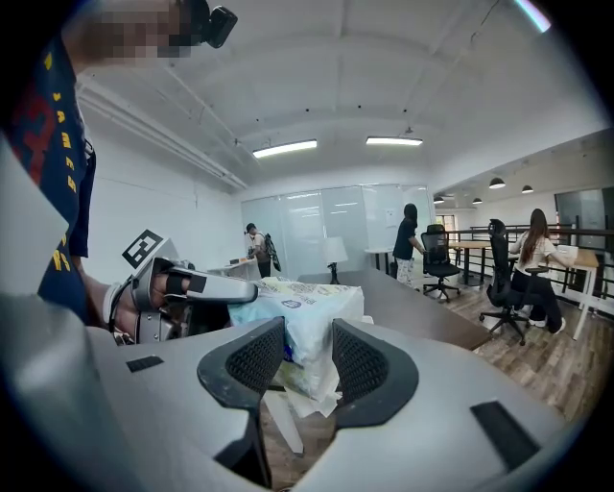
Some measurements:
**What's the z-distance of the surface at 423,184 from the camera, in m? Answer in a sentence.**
The depth is 3.19 m.

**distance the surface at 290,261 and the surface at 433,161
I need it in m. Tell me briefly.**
4.70 m

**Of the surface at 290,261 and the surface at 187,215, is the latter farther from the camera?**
Nope.

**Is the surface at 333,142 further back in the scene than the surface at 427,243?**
Yep.

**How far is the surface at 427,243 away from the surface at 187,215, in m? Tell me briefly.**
4.29 m or so.

